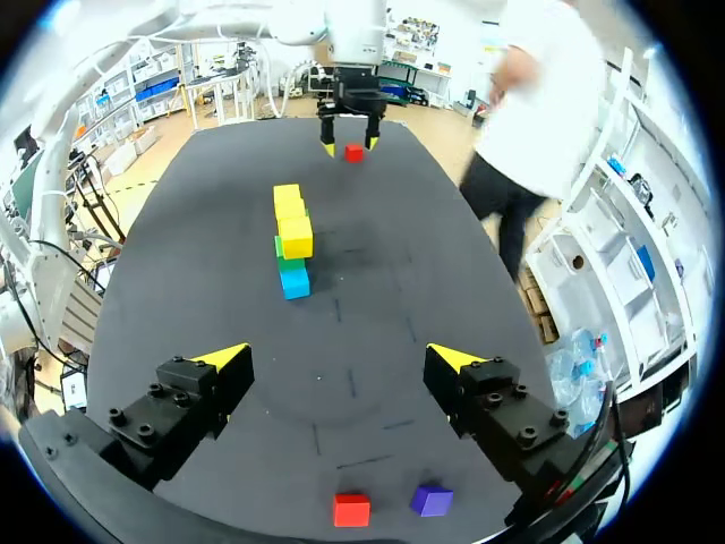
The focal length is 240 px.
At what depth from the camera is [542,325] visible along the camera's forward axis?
1.048m

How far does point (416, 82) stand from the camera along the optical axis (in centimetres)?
299.4

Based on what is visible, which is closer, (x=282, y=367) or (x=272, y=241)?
(x=282, y=367)

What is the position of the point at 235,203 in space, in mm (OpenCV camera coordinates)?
(-194, -106, 375)

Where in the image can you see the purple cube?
(433, 500)

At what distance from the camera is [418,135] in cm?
226.5

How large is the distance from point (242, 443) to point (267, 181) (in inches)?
16.43

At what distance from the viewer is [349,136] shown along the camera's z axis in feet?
1.841

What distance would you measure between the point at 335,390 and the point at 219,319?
16.0cm

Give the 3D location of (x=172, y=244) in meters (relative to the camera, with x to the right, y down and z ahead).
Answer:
(-0.280, -0.032, 0.311)

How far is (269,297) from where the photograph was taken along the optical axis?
0.922ft

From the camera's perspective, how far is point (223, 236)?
33.0cm

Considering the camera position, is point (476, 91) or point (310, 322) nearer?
point (310, 322)

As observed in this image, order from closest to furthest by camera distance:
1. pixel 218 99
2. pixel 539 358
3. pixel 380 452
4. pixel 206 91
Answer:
1. pixel 380 452
2. pixel 539 358
3. pixel 218 99
4. pixel 206 91

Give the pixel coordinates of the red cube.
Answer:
(352,510)

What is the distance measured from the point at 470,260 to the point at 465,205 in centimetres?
14.6

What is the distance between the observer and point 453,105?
324.8cm

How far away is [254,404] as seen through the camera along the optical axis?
0.204 metres

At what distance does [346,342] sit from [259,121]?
2.207ft
